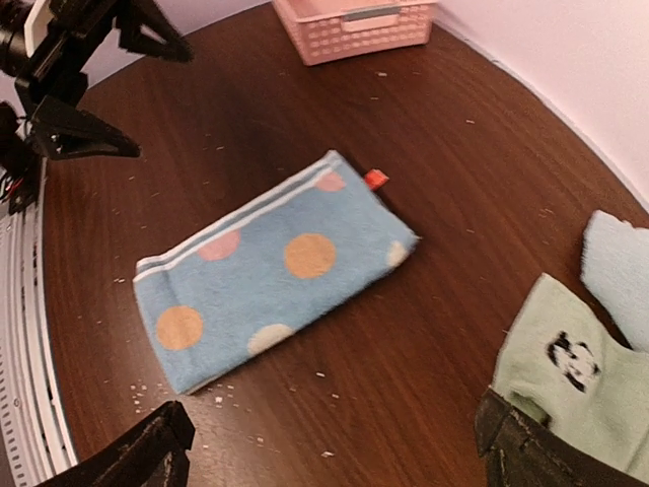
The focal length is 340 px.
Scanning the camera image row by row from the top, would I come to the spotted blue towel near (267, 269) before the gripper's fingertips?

yes

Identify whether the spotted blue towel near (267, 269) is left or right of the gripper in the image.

left

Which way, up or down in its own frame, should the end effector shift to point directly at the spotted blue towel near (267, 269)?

down

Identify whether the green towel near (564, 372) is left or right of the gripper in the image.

right

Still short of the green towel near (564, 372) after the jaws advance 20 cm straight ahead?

no

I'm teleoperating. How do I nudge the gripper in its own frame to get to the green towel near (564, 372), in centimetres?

18.3 cm right; 9.3 cm down; 9.2 cm forward

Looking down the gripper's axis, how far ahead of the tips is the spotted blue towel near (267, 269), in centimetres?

20.1 cm

